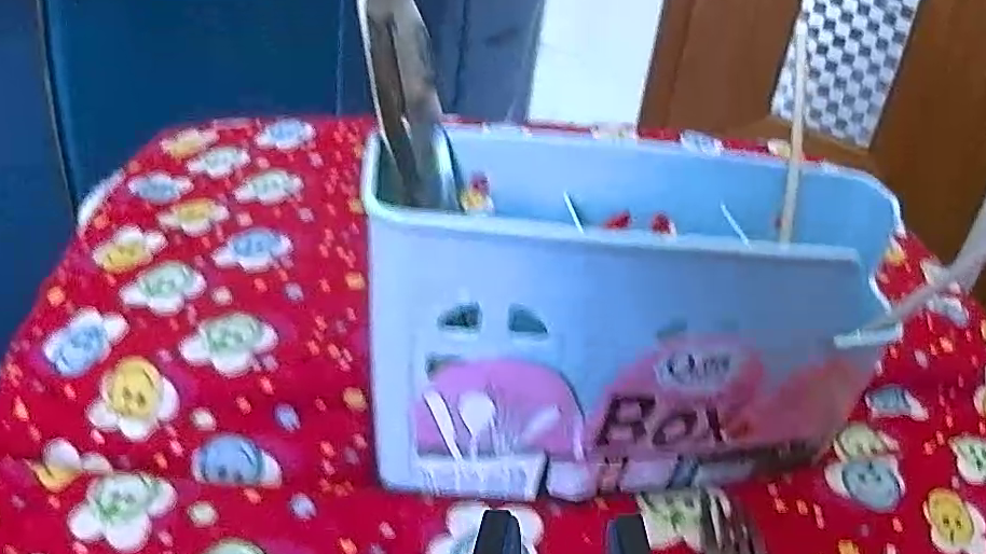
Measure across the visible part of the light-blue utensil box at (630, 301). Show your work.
Physical size: about 12.5 cm
Opposite edges: (630, 138), (630, 490)
Size in pixels = 490 - 138 = 352 px
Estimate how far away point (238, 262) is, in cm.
30.7
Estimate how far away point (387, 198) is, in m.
0.18
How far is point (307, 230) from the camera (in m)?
0.34
